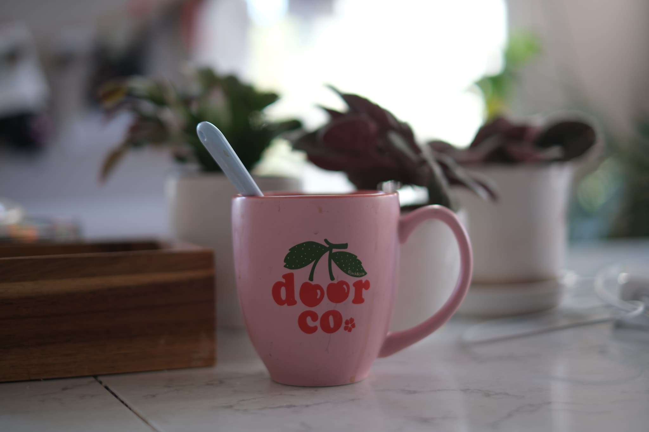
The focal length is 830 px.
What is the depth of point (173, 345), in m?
0.497
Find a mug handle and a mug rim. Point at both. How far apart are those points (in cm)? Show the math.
Mug handle: at (460, 285), depth ≈ 46.9 cm
Mug rim: at (318, 196), depth ≈ 44.2 cm
Difference in the image plane ≈ 9.5 cm
Depth difference = 46.9 − 44.2 = 2.7 cm
Total distance = √(difference in the image plane² + depth difference²) = √(9.5² + 2.7²) = 9.9 cm
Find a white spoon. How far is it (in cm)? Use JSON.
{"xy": [227, 159], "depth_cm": 44.8}
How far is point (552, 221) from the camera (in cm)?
63.6
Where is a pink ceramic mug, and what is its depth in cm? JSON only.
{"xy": [330, 280], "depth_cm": 43.9}
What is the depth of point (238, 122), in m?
0.596
